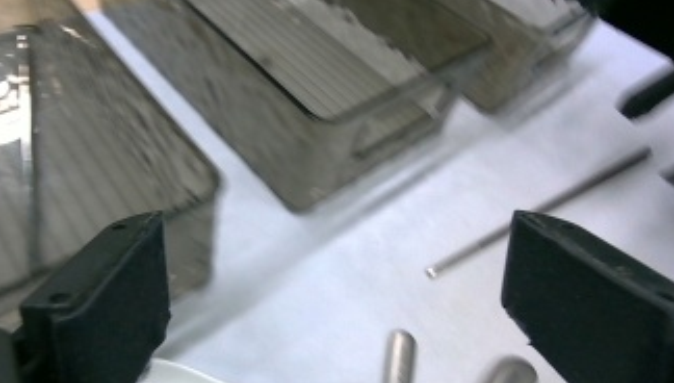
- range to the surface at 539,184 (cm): 33.4
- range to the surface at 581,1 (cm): 42.5
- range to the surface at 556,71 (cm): 43.5
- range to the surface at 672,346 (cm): 6.6
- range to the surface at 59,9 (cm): 24.8
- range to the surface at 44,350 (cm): 5.9
